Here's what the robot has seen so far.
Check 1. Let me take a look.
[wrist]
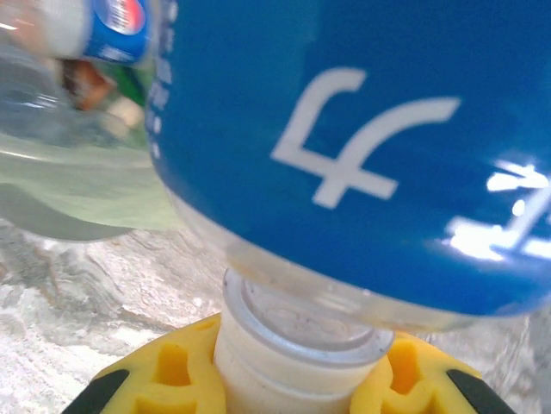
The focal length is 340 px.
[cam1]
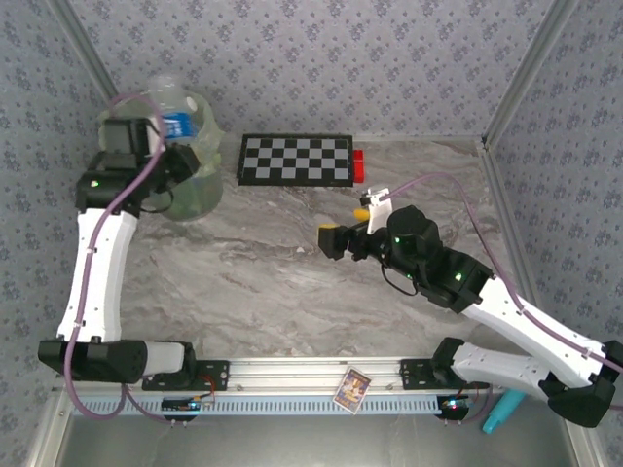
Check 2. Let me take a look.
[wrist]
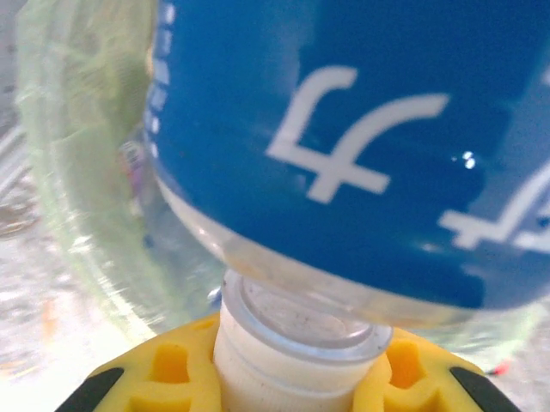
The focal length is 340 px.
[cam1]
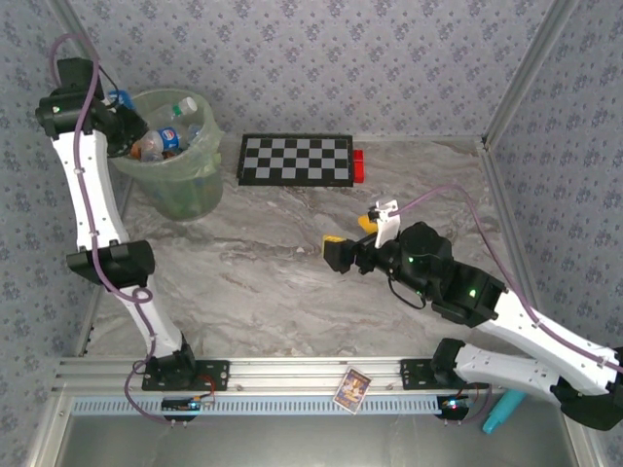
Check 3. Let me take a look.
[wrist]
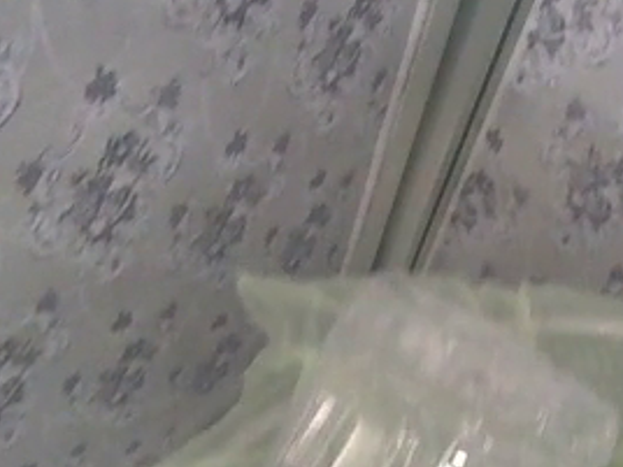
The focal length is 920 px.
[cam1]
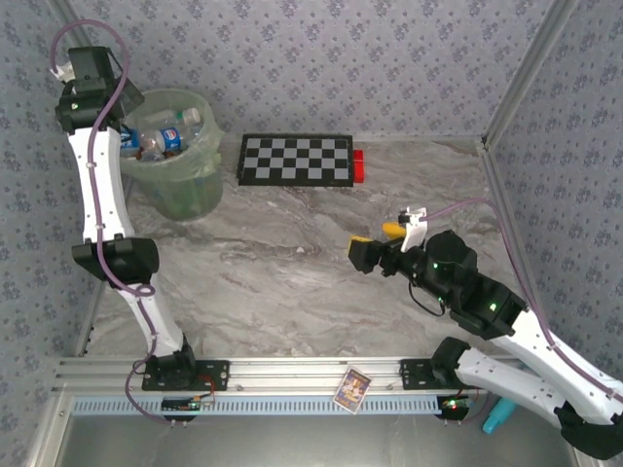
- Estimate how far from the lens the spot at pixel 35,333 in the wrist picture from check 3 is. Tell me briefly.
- About 0.330 m.
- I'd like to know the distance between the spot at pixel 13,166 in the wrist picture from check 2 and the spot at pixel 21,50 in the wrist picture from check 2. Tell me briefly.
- Approximately 0.306 m.
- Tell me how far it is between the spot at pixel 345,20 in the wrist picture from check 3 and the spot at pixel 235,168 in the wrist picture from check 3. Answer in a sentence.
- I'd say 0.069 m.
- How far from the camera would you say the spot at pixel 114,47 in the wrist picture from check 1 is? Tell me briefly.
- 0.216 m or so.
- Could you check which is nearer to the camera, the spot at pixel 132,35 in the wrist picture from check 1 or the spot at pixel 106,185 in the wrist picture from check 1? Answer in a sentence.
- That's the spot at pixel 106,185 in the wrist picture from check 1.
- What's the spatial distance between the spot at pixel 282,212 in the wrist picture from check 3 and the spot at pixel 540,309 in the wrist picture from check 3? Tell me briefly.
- 0.215 m or so.
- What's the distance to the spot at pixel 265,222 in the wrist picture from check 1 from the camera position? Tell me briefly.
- Estimated at 0.055 m.
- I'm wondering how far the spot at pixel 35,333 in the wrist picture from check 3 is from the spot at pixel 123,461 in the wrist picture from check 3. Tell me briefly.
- Approximately 0.173 m.
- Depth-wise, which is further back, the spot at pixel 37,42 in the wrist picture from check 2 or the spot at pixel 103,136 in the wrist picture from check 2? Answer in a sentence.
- I'd go with the spot at pixel 103,136 in the wrist picture from check 2.
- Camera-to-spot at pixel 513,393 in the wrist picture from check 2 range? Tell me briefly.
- Roughly 0.598 m from the viewpoint.
